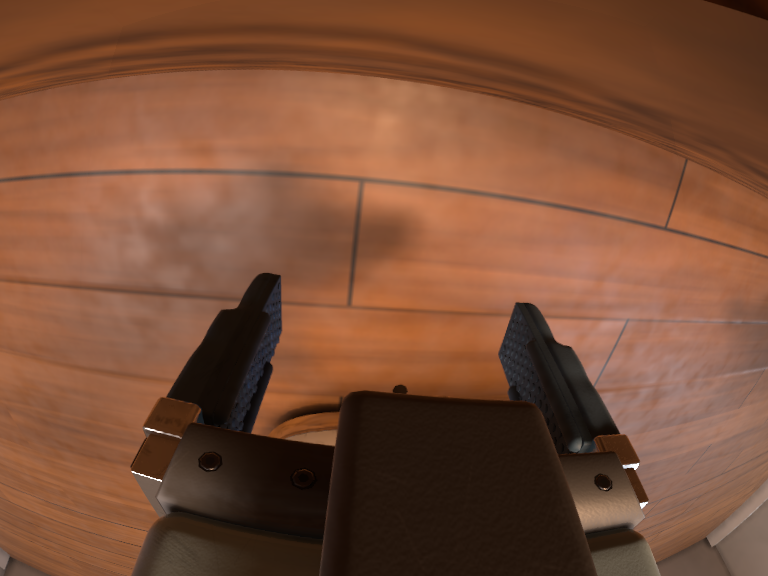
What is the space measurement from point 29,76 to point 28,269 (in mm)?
380

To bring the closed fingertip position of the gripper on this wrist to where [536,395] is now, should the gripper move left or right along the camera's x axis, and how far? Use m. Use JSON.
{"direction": "right", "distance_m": 0.047}

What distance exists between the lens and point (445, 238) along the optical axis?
1.090 ft

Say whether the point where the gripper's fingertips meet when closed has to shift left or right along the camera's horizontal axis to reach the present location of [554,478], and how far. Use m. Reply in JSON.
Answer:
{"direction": "right", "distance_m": 0.017}

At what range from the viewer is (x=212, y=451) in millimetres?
63

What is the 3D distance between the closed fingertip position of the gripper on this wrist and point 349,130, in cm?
18.3

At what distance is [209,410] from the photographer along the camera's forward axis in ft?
0.276

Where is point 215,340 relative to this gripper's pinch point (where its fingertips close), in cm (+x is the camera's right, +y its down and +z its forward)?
(-5.5, 0.4, -5.1)

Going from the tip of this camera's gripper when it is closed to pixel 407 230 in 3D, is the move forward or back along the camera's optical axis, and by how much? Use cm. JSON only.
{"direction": "forward", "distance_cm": 16.8}

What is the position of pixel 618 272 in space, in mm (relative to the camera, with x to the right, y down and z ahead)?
(256, -17, 369)

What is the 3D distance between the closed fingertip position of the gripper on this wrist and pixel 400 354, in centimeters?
24.1

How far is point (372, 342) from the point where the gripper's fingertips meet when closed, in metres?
0.228

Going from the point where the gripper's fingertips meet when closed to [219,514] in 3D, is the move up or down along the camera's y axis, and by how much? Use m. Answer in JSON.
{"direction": "down", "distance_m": 0.025}

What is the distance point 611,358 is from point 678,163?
25.5 centimetres

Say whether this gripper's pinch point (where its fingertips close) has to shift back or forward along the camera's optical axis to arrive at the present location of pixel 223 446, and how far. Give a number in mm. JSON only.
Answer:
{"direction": "back", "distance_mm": 93}

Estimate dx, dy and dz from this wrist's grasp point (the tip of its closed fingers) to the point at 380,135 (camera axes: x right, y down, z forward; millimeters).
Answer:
(-8, -130, 125)

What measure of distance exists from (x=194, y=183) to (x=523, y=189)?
27.9 centimetres

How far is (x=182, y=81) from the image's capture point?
0.242 meters

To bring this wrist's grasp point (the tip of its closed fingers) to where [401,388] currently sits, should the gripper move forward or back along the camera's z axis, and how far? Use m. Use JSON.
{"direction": "back", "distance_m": 0.100}

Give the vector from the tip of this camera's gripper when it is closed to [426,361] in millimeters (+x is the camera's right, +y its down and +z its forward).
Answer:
(39, 65, 243)
